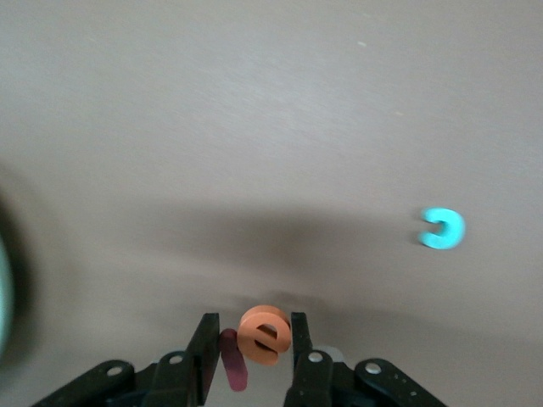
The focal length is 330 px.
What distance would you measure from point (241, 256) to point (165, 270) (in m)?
0.049

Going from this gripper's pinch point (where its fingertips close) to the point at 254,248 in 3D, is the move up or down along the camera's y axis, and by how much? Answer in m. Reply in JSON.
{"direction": "up", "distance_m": 0.037}

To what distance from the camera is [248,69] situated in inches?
7.53

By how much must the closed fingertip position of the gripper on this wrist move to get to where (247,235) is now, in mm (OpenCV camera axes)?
(-6, -45, 38)

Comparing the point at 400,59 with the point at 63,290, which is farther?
the point at 63,290

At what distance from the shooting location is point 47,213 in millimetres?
205

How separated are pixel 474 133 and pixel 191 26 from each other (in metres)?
0.176

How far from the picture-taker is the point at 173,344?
213mm

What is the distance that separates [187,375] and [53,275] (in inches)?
6.05

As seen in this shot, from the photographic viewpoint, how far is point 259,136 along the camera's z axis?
0.195 metres

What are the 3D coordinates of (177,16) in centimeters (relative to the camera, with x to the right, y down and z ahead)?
(-5.6, -11.1, 18.9)

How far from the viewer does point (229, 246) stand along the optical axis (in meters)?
0.204

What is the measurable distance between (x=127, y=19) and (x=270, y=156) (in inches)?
4.54

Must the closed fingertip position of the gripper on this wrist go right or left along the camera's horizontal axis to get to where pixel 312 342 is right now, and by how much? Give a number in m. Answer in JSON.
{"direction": "right", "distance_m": 0.035}

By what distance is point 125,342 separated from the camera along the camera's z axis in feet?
0.701

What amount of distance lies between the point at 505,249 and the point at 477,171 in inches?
2.01

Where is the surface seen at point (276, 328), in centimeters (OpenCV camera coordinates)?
(0.1, 5.5, 15.0)

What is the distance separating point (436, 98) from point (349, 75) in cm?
5.2

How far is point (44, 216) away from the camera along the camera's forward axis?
206mm

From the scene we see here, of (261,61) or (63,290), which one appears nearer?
(261,61)

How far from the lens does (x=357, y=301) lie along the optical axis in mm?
205

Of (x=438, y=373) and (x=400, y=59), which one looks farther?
(x=438, y=373)

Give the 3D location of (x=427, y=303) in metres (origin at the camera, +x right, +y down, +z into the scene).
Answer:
(0.095, 0.060, 0.203)

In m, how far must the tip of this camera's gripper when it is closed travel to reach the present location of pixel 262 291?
0.043

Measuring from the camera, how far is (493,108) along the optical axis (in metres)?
0.188
